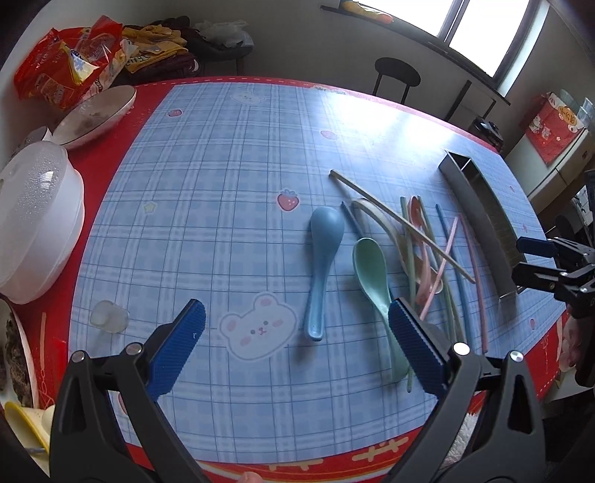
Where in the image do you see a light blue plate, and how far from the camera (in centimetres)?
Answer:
I'd need a view that shows the light blue plate, and this one doesn't.
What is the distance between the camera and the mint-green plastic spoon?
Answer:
About 21.9 centimeters from the camera.
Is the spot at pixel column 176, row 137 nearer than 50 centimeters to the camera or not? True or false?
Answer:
True.
